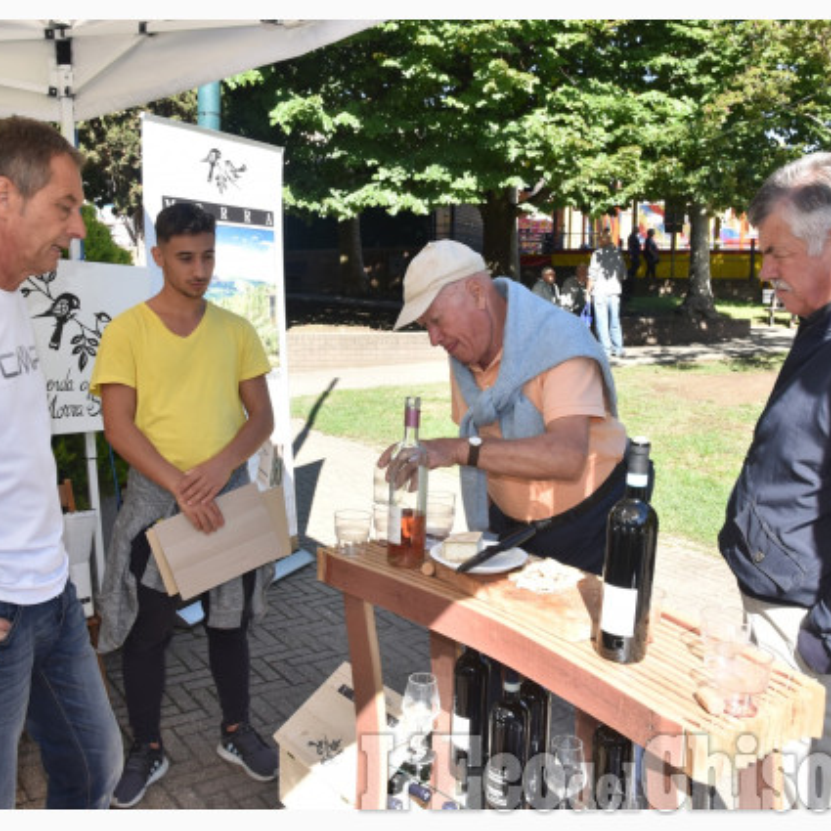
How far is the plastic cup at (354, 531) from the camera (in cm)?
286.2
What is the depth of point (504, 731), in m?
2.422
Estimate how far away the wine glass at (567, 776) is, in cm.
232.0
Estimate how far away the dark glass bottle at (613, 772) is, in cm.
240.0
